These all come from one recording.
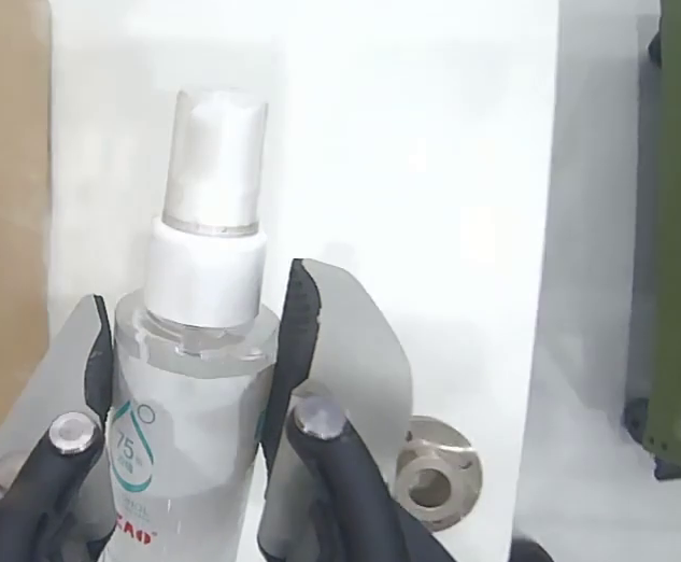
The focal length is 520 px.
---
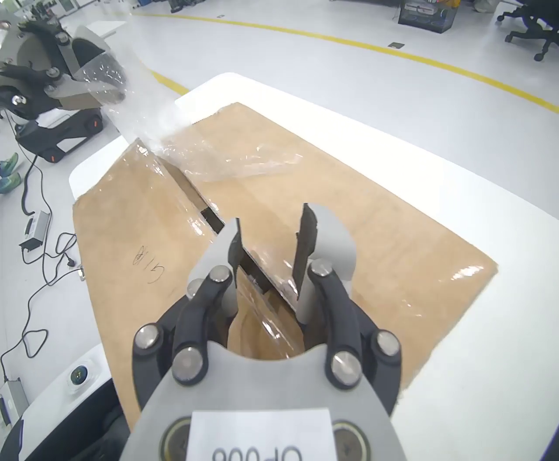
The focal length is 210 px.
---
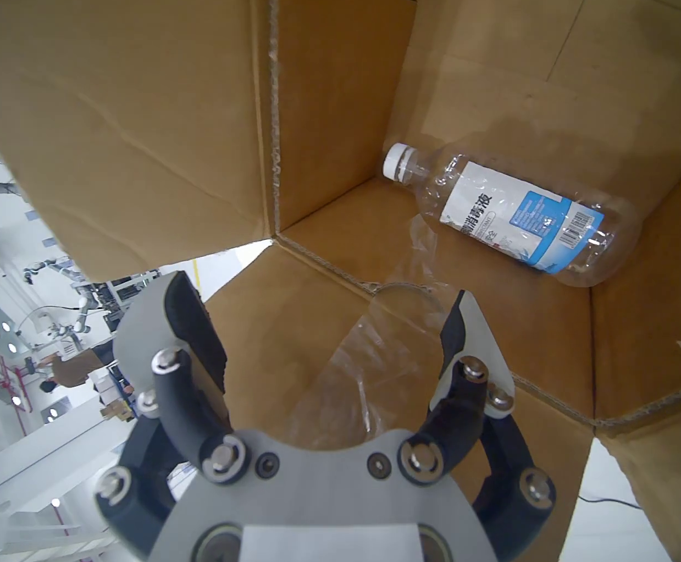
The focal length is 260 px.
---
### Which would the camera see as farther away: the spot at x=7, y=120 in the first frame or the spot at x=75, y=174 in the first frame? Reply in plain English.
The spot at x=75, y=174 in the first frame, by depth.

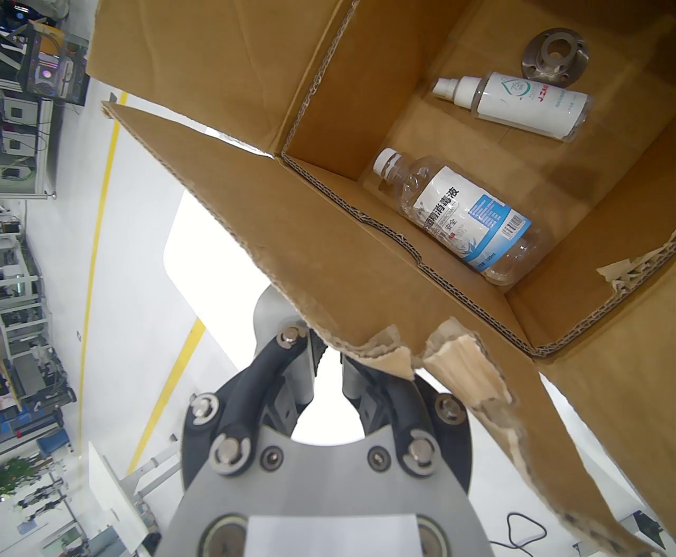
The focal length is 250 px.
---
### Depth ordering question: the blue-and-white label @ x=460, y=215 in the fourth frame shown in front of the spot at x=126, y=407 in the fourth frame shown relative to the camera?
yes

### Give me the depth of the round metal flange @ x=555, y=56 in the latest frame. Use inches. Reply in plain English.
About 8 in from the camera.

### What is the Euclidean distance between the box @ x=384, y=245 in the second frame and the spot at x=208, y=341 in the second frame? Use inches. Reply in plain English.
roughly 5 in

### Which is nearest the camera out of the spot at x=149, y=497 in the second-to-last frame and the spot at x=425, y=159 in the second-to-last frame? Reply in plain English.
The spot at x=149, y=497 in the second-to-last frame sits closer.

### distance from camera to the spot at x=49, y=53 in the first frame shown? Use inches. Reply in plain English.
Around 10 in.

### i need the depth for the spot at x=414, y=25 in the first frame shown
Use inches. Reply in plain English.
Depth: 10 in.

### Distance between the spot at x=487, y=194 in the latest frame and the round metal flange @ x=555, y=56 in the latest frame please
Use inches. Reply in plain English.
Around 6 in, point to point.

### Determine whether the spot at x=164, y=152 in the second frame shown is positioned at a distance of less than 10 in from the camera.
yes

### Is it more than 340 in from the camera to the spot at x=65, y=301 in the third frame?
no

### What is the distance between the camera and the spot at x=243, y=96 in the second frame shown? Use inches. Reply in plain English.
The spot at x=243, y=96 in the second frame shown sits about 23 in away.

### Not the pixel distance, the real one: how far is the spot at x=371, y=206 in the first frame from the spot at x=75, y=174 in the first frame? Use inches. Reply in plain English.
~6 in

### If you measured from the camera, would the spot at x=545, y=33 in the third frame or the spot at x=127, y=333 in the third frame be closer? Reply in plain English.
The spot at x=127, y=333 in the third frame.

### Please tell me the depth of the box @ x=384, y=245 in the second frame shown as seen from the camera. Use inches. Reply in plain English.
It's roughly 5 in from the lens.

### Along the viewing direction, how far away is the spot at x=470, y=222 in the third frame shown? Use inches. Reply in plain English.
8 in.

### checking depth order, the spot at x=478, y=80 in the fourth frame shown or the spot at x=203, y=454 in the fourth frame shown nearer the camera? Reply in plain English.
Pretty sure it's the spot at x=203, y=454 in the fourth frame shown.

